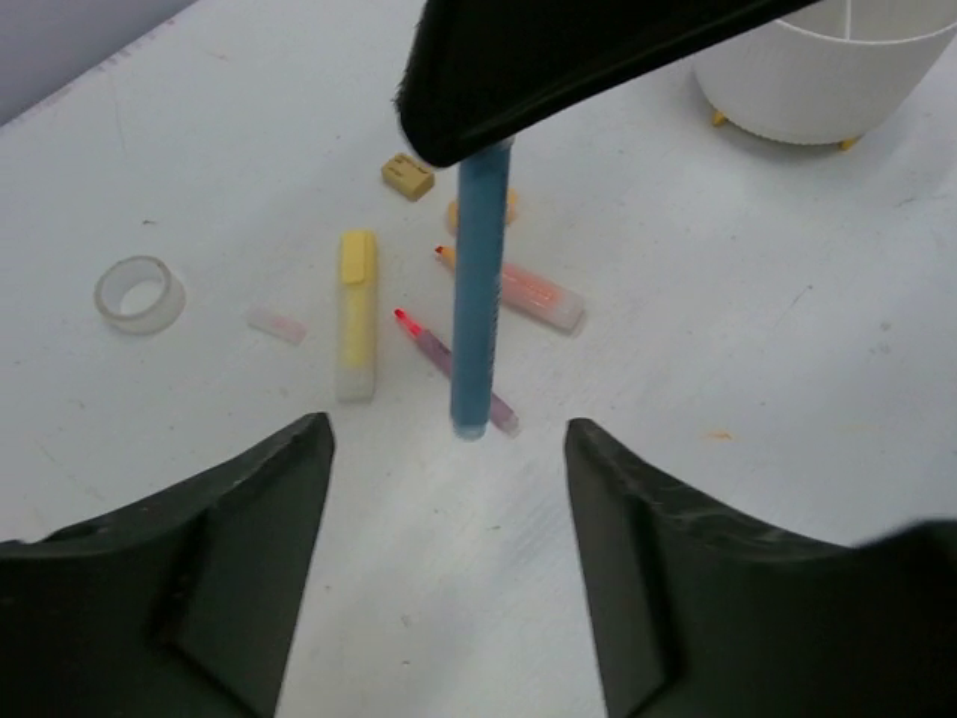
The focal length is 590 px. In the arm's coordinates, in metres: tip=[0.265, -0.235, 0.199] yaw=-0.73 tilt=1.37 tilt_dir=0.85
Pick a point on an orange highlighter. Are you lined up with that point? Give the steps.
Orange highlighter: at (530, 292)
Spot straight below the gripper: (472, 557)
Offset right in the image ≈ 0.036 m
Offset up in the image ≈ 0.155 m
Image right, in the arm's axes = (cos(yaw), sin(yaw)) = (cos(-0.73), sin(-0.73)) = (0.745, -0.667)
Image up, in the arm's axes = (-sin(yaw), cos(yaw)) = (0.667, 0.745)
Move = offset right × image right + offset up × image up = 0.036 × (0.745, -0.667) + 0.155 × (0.667, 0.745) = (0.130, 0.091) m
New position = tip + move = (0.265, -0.235) + (0.130, 0.091) = (0.395, -0.144) m
Distance to move = √(0.130² + 0.091²) = 0.159 m
Lined up (within 0.02 m)? 0.159 ≥ 0.02, so no
